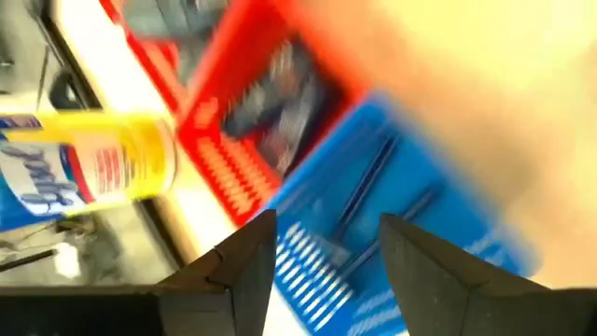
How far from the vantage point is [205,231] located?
14.21 inches

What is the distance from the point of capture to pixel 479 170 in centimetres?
18.7

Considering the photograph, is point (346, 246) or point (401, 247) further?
point (346, 246)

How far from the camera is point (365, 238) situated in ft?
0.781

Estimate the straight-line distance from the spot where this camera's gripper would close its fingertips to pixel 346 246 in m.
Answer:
0.148

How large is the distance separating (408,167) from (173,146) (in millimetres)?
273

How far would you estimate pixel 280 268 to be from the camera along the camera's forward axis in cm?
23.5

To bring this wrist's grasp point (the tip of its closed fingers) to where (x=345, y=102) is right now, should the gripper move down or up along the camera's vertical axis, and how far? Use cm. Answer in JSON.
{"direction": "up", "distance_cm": 7.0}

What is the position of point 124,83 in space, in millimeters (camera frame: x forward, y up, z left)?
(407, 119, 240)

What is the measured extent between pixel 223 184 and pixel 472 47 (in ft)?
0.668

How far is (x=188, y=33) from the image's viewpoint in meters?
0.214

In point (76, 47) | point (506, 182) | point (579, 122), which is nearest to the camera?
point (579, 122)

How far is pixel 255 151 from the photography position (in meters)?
0.283

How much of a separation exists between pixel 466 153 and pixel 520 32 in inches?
2.83

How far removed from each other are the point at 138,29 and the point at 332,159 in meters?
0.170

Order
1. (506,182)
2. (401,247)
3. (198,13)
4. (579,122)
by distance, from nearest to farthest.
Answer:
(401,247), (579,122), (506,182), (198,13)

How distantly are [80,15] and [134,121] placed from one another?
0.249 metres

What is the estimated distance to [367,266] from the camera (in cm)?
24.0

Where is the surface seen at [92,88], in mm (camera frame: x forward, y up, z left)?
(463, 128, 322)

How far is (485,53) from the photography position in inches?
6.89

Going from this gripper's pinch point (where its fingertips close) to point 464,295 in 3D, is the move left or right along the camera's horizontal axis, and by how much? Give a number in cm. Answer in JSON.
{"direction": "right", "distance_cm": 2.3}

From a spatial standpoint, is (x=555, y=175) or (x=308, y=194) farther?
(x=308, y=194)

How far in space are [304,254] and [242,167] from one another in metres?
0.095

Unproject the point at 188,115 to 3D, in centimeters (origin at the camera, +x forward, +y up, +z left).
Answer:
(25.6, 4.7, 9.5)

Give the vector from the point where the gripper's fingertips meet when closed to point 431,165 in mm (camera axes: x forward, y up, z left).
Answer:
(93, 23, -78)

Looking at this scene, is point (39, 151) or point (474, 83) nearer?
point (474, 83)

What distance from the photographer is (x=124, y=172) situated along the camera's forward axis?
0.316 m
